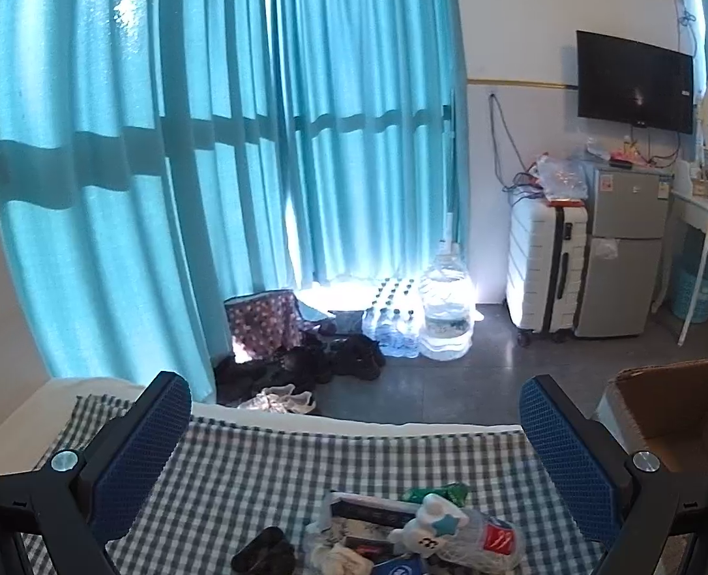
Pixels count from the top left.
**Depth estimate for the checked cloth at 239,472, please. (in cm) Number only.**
48.7

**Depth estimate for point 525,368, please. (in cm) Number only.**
155.5

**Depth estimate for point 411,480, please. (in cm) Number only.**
46.5

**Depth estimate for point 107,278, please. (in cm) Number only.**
88.5

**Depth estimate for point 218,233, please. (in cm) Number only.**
153.5

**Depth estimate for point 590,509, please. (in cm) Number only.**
6.5

